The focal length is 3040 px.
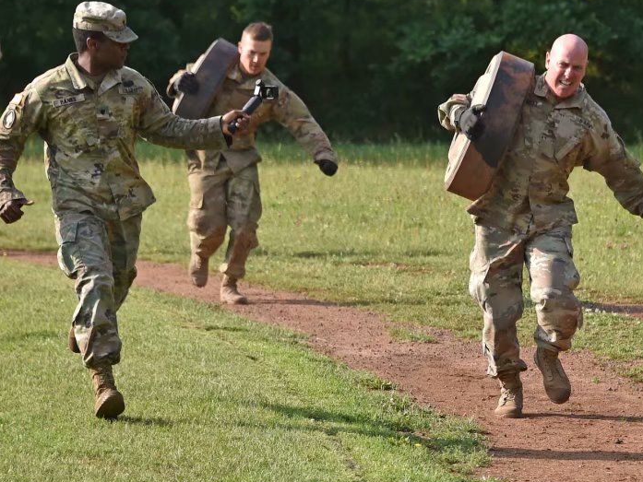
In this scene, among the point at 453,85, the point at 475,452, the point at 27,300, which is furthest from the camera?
the point at 453,85

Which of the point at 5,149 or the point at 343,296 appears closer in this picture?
the point at 5,149

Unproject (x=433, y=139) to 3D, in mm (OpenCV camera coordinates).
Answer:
(2555, -2323, 69548)

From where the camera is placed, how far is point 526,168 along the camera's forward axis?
1697 cm

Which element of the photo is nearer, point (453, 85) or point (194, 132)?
point (194, 132)

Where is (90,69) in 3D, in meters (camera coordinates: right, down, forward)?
(-1.23, -0.92, 16.24)

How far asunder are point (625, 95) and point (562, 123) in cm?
5551

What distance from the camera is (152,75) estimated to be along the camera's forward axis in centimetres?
7072

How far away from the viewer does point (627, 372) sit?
66.8 ft

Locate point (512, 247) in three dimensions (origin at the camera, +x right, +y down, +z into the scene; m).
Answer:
(1.08, 0.04, 17.19)

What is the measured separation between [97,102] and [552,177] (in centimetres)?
263

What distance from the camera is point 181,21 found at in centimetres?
7505

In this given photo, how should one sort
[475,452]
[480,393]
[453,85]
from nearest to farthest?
[475,452] < [480,393] < [453,85]

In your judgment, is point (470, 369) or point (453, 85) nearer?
point (470, 369)

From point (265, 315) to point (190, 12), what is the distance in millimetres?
51317

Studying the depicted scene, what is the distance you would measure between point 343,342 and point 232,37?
53116 millimetres

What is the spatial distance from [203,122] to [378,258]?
1448 centimetres

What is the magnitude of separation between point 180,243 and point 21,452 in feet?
63.1

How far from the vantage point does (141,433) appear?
15259mm

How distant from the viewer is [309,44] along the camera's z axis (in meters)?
73.2

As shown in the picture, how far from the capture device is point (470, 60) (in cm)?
7069

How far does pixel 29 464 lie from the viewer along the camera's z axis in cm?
1396

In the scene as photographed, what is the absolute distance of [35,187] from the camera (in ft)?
137
